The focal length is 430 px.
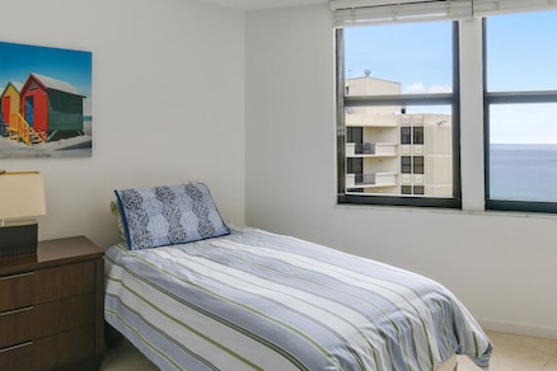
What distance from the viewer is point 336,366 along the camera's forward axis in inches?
58.0

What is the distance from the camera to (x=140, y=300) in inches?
91.9

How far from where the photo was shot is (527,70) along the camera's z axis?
2.93 meters

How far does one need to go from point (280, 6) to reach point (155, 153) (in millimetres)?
1544

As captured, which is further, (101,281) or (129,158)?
(129,158)

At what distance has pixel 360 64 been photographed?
3.36 meters

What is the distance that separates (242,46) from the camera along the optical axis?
12.0 feet

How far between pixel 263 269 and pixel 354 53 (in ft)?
6.48

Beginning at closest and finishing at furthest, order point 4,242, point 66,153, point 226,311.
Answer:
point 226,311, point 4,242, point 66,153

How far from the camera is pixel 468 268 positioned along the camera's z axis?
121 inches

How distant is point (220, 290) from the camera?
200cm

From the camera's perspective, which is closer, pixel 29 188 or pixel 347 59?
pixel 29 188

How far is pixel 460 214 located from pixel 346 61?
146 centimetres

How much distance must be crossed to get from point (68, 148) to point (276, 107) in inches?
61.8

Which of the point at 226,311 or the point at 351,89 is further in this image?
the point at 351,89

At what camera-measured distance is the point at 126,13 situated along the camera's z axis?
3.08 meters

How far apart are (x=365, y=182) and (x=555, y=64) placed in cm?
158

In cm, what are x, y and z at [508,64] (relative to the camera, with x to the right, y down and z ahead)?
(165, -87, 297)

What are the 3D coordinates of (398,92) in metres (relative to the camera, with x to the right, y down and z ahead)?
(0.94, -0.73, 3.28)

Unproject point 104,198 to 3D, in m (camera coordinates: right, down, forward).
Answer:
(-1.20, 0.09, 3.09)

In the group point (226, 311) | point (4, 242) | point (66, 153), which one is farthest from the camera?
point (66, 153)

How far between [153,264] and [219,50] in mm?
1942

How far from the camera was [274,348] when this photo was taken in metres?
1.58
